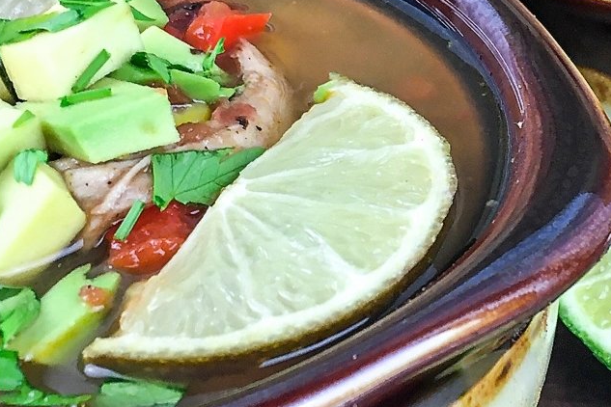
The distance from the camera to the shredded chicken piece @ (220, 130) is 10 inches.
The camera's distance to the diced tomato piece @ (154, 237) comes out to 9 inches.
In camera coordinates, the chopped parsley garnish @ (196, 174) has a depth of 10 inches.
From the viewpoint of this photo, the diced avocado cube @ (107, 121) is 10 inches away.
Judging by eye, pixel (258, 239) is 9 inches from the camera.
